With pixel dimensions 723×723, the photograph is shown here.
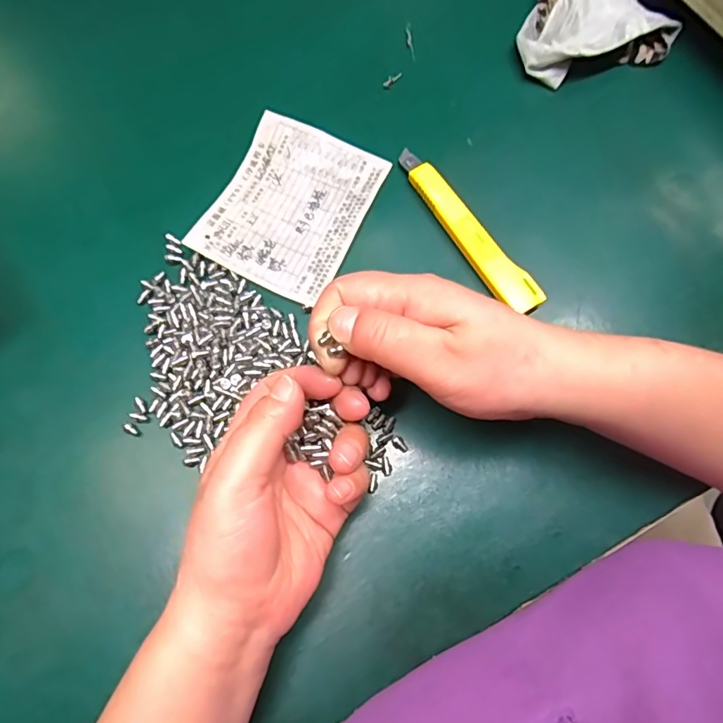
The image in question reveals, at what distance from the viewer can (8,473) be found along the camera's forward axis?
0.918 ft

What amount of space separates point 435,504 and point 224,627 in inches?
4.96

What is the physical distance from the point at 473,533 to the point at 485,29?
0.332 meters

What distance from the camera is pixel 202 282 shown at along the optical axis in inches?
12.05

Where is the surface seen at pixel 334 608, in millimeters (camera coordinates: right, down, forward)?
(-14, 130, 251)

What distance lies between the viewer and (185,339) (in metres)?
0.290

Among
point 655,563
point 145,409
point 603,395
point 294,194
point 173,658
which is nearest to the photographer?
point 173,658

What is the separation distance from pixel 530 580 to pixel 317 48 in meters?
0.373

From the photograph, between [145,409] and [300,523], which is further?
[145,409]

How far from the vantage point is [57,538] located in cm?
26.5

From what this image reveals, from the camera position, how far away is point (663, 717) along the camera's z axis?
0.171m

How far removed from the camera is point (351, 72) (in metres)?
0.358

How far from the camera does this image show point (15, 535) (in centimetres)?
26.6

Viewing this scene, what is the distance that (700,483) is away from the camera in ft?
0.821

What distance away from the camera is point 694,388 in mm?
212

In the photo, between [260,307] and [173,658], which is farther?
[260,307]

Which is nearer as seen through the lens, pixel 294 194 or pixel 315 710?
pixel 315 710

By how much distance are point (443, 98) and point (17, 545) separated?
0.371 metres

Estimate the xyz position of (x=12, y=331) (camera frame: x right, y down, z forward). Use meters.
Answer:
(-0.213, -0.017, 0.310)

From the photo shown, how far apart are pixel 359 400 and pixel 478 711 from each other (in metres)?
0.142

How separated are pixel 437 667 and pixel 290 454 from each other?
0.419ft

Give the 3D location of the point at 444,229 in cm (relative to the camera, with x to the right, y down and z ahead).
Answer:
(5.1, -8.0, 31.8)

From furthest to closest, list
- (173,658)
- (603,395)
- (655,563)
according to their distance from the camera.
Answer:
(655,563), (603,395), (173,658)
